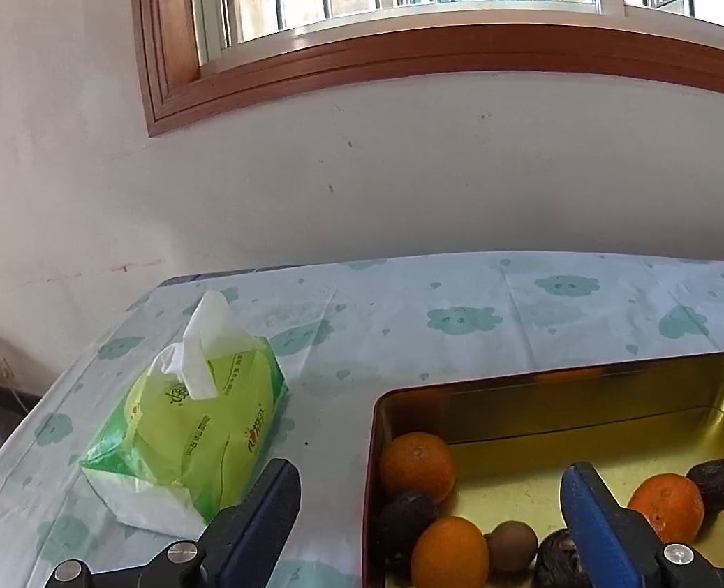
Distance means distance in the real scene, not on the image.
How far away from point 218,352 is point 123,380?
209 millimetres

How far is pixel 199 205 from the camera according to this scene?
2.362ft

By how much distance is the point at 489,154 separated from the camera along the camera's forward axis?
0.550 m

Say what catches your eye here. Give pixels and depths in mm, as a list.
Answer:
- cloud-patterned tablecloth (497,318): 359 mm
- small brown fruit (511,545): 156 mm
- green tissue pack (190,437): 213 mm

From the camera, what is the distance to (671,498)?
0.140 metres

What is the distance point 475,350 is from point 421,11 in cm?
55.7

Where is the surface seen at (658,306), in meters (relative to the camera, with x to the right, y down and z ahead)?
(0.275, 0.004, 0.333)

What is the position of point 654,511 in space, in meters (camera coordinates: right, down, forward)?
(0.129, 0.095, 0.141)

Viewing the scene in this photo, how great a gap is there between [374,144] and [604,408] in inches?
19.02

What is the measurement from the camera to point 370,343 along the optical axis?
36.0cm

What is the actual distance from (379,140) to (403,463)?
49.0cm

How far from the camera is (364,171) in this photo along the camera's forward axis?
2.012 feet

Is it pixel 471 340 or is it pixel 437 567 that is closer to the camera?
pixel 437 567

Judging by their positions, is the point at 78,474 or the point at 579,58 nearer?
the point at 78,474

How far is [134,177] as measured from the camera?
732 mm

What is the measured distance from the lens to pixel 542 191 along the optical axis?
21.61 inches

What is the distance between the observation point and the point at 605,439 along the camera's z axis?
0.715 feet

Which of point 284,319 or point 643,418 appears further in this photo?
point 284,319
